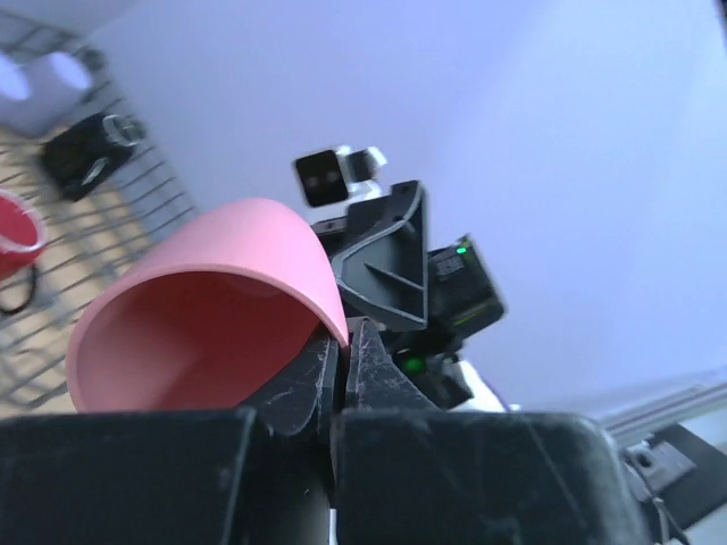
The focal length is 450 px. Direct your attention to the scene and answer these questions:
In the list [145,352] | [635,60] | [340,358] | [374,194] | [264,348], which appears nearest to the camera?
[340,358]

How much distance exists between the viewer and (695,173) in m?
0.700

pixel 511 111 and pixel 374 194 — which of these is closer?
pixel 374 194

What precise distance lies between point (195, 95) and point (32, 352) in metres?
0.458

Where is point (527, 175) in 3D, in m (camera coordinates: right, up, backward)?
(0.262, 0.169, -0.723)

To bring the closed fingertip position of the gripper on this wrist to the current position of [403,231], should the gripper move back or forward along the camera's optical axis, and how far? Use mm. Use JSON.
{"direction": "forward", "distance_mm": 128}

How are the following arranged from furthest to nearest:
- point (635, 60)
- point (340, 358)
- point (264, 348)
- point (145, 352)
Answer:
point (635, 60)
point (264, 348)
point (145, 352)
point (340, 358)

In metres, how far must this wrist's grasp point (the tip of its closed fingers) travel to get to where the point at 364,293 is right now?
0.081

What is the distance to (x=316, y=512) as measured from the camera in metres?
0.071

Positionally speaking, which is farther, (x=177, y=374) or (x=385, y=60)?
(x=385, y=60)

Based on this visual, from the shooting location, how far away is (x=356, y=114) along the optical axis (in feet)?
2.345

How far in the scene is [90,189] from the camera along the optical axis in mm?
638

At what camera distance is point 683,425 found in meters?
0.858

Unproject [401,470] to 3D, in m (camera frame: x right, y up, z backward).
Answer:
(0.002, -0.014, -0.031)

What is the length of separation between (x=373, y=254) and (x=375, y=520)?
220 mm

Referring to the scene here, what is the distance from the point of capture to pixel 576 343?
813 millimetres

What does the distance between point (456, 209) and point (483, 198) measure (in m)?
0.048

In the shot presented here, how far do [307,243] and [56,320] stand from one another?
0.517 meters

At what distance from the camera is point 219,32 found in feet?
2.265

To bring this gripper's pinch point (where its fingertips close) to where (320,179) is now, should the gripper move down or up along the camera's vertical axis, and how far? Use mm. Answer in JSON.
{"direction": "up", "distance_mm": 94}

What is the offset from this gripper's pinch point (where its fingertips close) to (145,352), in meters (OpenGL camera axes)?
(-0.069, -0.009, -0.001)

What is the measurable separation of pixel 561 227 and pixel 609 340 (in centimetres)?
23.6

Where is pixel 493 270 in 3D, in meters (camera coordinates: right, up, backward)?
(0.222, 0.014, -0.779)

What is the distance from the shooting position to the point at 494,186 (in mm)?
733

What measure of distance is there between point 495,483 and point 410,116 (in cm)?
73.4

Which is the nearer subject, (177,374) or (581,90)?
(177,374)

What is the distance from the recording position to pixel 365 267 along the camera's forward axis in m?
0.236
